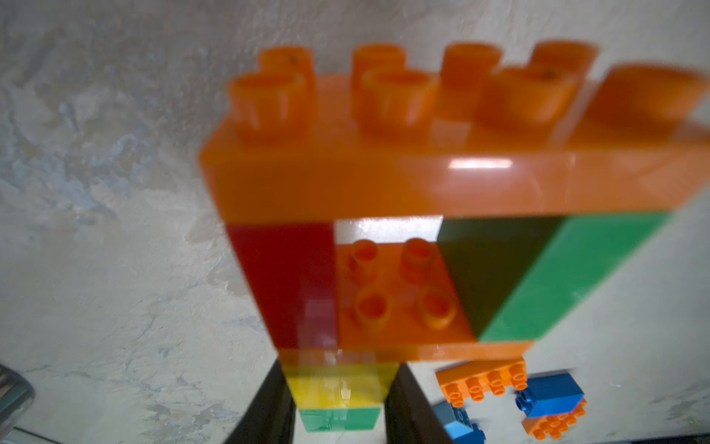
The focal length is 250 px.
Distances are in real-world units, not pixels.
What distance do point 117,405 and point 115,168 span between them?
20.1cm

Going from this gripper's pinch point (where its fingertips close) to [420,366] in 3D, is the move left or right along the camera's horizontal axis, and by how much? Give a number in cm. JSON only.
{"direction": "right", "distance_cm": 5.9}

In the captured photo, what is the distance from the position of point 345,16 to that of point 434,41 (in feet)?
0.101

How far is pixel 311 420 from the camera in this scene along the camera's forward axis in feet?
0.316

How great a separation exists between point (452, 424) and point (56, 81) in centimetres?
31.4

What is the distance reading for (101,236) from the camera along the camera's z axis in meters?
0.117

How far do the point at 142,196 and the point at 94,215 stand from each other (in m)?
0.026

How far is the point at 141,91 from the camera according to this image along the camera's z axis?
0.088 meters

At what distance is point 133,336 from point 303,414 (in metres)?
0.132

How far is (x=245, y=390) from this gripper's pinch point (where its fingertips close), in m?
0.145

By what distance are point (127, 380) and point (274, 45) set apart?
0.230 metres

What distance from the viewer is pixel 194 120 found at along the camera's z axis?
93 millimetres

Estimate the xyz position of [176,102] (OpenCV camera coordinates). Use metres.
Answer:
(-0.061, -0.038, 0.090)

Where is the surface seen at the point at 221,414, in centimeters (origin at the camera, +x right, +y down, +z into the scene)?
(-10.3, 15.8, 21.0)

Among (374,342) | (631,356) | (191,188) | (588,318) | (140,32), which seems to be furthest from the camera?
(631,356)

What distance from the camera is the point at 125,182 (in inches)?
4.11

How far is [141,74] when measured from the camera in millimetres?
85

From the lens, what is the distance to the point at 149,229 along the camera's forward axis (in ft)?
0.381

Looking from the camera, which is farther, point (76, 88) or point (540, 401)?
point (540, 401)

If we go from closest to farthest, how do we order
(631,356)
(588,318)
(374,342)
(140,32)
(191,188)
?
(374,342) < (140,32) < (191,188) < (588,318) < (631,356)

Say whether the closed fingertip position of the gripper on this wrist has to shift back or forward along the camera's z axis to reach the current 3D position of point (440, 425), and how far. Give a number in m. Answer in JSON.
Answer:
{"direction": "back", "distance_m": 0.035}

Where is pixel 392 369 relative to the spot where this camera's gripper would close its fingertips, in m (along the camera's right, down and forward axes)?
(0.013, -0.012, -0.028)

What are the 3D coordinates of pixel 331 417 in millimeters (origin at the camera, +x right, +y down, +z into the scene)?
(-4, 71, 94)

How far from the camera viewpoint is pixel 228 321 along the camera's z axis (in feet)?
0.496

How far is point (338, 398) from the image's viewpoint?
8.0cm

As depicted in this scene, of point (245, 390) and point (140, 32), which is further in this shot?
point (245, 390)
